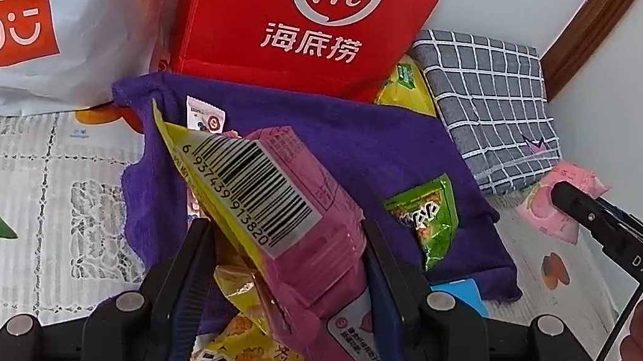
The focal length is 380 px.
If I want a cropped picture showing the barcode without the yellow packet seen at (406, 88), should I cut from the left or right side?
Right.
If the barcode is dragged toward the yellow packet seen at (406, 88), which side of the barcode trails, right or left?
Left.
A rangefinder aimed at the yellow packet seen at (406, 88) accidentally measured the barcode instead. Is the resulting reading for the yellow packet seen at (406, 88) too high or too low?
Too low.
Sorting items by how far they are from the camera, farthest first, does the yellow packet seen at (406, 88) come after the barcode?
No.
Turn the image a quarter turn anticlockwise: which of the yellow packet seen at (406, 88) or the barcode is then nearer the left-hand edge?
The yellow packet.
